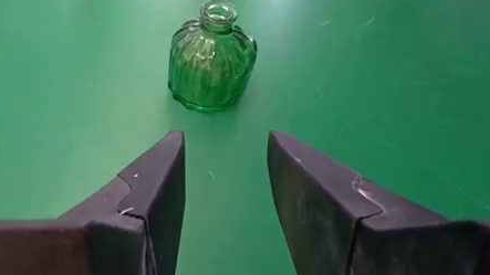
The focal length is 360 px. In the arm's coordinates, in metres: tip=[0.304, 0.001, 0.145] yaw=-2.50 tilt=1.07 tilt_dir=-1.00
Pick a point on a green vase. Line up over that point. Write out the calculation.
Green vase: at (212, 56)
Where the gripper would land: (181, 272)
Error right in the image ≈ 0.014 m
Error up in the image ≈ 0.131 m
Image right, in the arm's axes = (cos(yaw), sin(yaw)) = (cos(-2.50), sin(-2.50)) = (-0.801, -0.598)
Image up, in the arm's axes = (-sin(yaw), cos(yaw)) = (0.598, -0.801)
Move = error right × image right + error up × image up = 0.014 × (-0.801, -0.598) + 0.131 × (0.598, -0.801) = (0.067, -0.113) m
Goal = tip + move = (0.304, 0.001) + (0.067, -0.113) = (0.371, -0.112) m
Length of the move = √(0.067² + (-0.113)²) = 0.131 m
Lined up before the move (within 0.02 m)? 0.131 ≥ 0.02, so no
